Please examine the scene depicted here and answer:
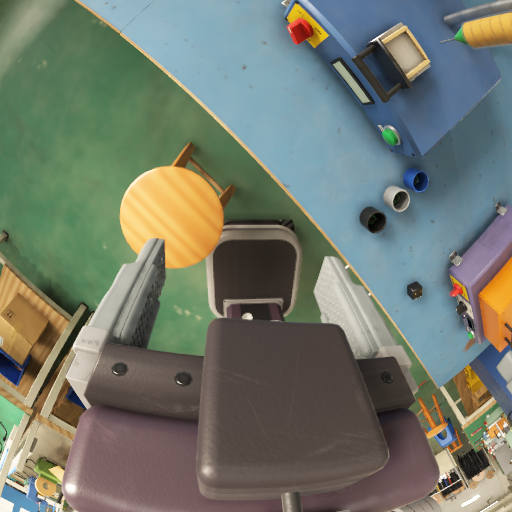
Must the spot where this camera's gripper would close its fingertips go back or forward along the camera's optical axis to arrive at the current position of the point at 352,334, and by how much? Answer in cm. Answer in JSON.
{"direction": "back", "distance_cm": 4.6}

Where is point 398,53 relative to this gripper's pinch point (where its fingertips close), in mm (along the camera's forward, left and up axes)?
(65, -182, 255)

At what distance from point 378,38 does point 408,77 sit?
0.212 ft

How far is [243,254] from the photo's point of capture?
1.06 meters

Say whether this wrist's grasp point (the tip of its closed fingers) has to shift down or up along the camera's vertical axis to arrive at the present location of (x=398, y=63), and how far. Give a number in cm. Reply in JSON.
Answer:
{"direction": "up", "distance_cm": 24.2}

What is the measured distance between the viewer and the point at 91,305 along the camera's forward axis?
1.38 m

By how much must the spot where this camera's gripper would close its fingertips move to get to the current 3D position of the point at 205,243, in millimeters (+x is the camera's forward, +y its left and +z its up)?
(623, 144, 44)

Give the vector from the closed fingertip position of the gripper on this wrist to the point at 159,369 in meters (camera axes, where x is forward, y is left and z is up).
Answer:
(-0.095, 0.019, -0.024)

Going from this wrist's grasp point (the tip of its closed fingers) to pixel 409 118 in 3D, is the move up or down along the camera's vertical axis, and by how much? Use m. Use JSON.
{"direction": "up", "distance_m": 0.189}

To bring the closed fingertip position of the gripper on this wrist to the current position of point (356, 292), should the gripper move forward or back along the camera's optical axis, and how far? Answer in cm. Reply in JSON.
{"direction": "back", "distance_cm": 3.2}

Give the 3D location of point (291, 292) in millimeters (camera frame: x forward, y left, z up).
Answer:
(1168, -159, -163)

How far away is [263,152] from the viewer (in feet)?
1.22

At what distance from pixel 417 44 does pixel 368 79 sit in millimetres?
103

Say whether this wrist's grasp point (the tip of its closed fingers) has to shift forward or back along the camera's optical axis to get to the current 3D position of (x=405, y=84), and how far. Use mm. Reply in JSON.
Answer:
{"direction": "forward", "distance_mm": 70}

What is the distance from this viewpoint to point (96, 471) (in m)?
0.03

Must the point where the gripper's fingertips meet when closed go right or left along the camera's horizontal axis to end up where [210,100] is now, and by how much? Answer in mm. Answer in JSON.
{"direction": "left", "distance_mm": 58}

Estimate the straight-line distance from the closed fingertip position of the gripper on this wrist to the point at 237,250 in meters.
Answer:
0.89

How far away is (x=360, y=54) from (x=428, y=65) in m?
0.11

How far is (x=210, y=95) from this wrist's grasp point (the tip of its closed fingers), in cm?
29.4

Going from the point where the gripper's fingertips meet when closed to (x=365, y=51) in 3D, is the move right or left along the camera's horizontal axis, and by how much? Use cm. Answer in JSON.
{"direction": "right", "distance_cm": 12.9}
